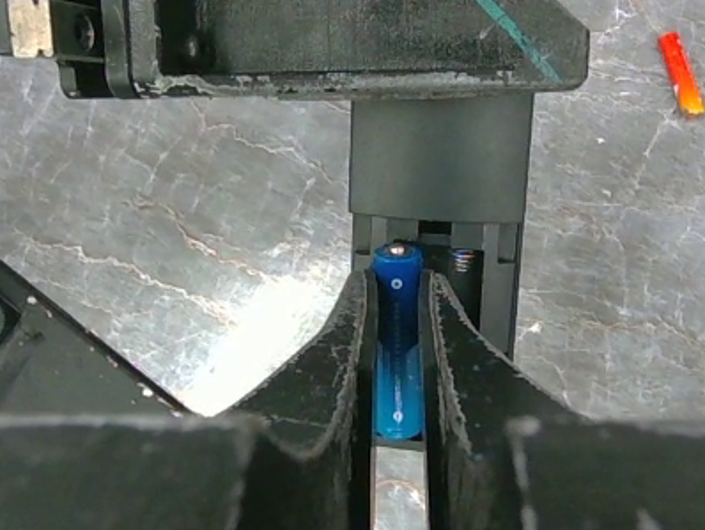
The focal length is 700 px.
Point to a remote. Answer absent if you can't see it.
Answer:
(441, 179)
I'd like to know the distance between the point at (270, 332) and the blue battery seen at (397, 344). A rough figure will do. Answer absent if you can't see it.
Answer:
20 centimetres
